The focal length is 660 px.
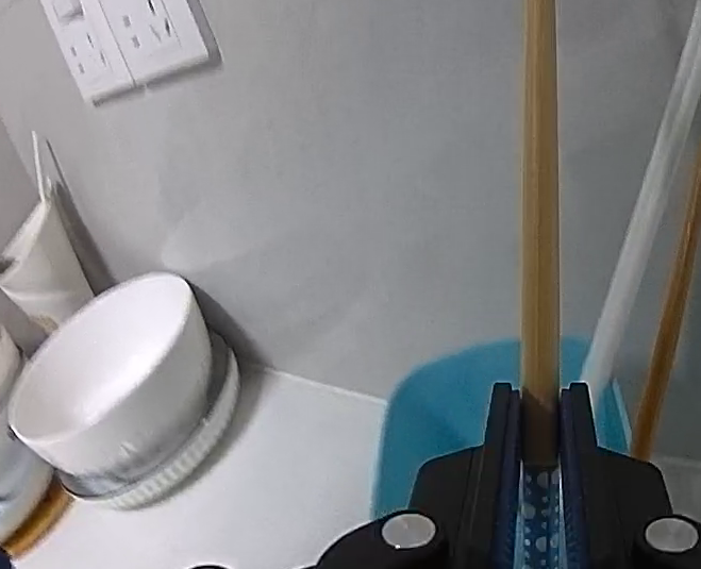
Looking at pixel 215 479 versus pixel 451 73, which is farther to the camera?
pixel 215 479

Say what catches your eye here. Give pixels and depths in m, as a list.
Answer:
- blue plastic utensil holder [421, 435]: 0.230 m

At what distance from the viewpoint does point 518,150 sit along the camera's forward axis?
0.746 feet

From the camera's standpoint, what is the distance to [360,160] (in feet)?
0.94

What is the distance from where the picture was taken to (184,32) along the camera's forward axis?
29.8 centimetres

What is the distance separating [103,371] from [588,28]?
488 millimetres

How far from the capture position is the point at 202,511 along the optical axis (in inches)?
16.38

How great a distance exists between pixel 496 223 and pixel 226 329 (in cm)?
30.1

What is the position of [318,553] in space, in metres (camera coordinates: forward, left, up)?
(0.349, 0.025, -0.150)

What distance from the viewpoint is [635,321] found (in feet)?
0.79

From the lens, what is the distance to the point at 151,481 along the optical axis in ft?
1.38

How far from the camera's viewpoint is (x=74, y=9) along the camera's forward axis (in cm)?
35.2

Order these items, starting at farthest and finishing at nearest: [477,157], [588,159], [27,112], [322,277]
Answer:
[27,112], [322,277], [477,157], [588,159]

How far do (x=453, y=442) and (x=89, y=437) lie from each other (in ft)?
0.88

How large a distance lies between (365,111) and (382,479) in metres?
0.14

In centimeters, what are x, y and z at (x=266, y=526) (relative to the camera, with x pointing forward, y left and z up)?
(38.1, 5.8, -14.6)

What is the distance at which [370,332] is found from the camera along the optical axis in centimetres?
37.6

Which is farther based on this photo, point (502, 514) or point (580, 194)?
point (580, 194)
